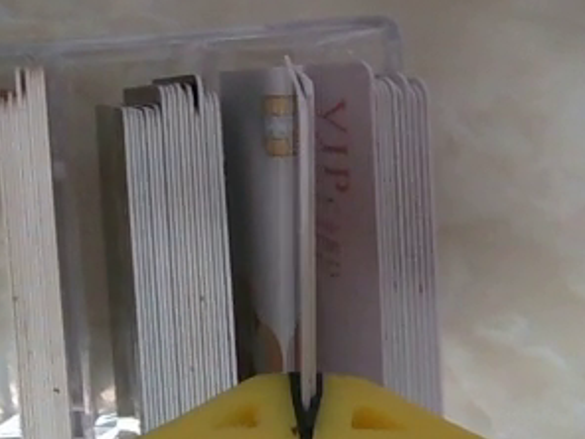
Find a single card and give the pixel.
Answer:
(305, 238)

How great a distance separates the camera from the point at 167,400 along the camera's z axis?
0.14 m

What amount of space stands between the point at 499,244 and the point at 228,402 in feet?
0.42

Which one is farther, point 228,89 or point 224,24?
point 224,24

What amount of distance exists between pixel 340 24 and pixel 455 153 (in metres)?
0.04

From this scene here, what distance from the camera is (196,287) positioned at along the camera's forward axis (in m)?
0.14

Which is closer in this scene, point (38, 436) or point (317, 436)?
point (317, 436)

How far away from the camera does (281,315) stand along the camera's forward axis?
132mm

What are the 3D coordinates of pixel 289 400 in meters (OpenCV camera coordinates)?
(0.000, 0.019, 0.086)

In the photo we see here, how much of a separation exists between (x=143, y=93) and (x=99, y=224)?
1.48 inches

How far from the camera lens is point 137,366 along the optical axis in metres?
0.14

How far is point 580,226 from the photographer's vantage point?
0.20m

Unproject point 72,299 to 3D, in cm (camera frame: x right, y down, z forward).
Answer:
(-4.3, 1.5, 15.5)

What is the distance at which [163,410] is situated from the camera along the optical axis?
0.14 metres

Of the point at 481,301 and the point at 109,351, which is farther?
the point at 481,301

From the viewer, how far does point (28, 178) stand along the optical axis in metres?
0.15

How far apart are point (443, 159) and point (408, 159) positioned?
0.07 meters

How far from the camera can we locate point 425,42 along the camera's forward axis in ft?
0.62
